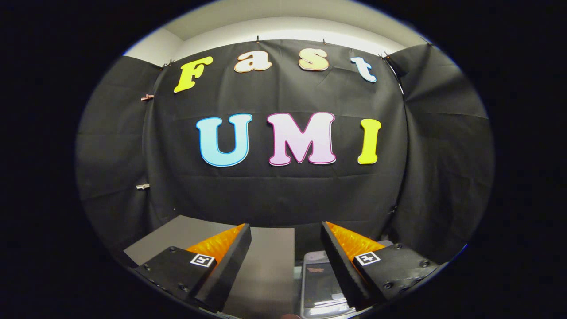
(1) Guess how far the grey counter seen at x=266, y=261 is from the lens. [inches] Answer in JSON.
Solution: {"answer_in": 8.6}
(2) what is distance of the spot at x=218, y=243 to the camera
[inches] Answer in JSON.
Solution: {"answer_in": 3.6}
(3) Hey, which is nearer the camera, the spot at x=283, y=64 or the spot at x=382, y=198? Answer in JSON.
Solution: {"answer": "spot at x=283, y=64"}
